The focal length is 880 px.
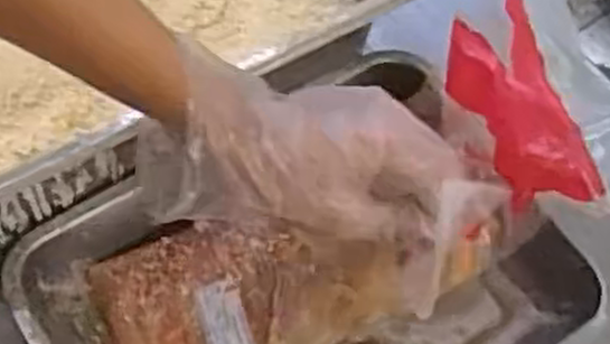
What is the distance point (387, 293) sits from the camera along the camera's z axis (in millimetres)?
544

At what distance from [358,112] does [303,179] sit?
1.96 inches

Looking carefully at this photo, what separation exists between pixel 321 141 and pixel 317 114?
1.6 centimetres

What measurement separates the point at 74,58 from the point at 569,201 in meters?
0.343

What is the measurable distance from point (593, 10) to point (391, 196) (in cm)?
167.4

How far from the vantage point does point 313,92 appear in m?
0.480

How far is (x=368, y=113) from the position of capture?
47.2 centimetres

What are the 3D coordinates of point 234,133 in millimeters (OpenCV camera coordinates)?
(-37, -20, 454)

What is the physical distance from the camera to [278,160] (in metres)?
0.454

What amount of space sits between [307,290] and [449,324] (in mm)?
150

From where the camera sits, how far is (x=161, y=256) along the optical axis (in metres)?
0.621

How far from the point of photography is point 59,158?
1.735 ft

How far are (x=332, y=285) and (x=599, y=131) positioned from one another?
20.0 centimetres

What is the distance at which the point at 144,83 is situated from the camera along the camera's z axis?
44.6 cm

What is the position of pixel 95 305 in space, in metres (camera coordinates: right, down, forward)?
(-0.150, 0.095, 0.618)

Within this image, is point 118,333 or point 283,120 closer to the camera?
point 283,120

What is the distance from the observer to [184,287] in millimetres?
605

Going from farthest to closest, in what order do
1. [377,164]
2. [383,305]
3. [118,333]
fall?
[118,333] → [383,305] → [377,164]

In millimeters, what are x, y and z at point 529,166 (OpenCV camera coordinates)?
(149, -4, 592)

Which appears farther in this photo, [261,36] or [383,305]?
[261,36]

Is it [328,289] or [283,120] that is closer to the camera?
[283,120]

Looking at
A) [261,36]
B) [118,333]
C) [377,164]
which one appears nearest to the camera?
[377,164]

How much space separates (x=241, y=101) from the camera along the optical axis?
46.2 centimetres
